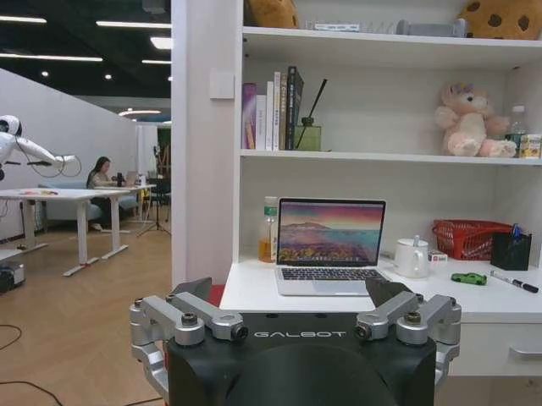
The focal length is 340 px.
Looking at this photo, would you say the green toy car is nearer to the camera than point [472, 14]? Yes or no?
Answer:
yes
Range to point [74, 150] (inches)? Digits only.
Answer:
221
Point to a laptop, then give the depth in inches.
Answer:
[329, 246], 38 in
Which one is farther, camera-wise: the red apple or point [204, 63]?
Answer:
not found
Locate a black pen and estimate the distance from the camera (inches).
Answer:
[513, 281], 35 in
What depth does the camera see point [209, 116] at (inches)? Digits only.
Answer:
48
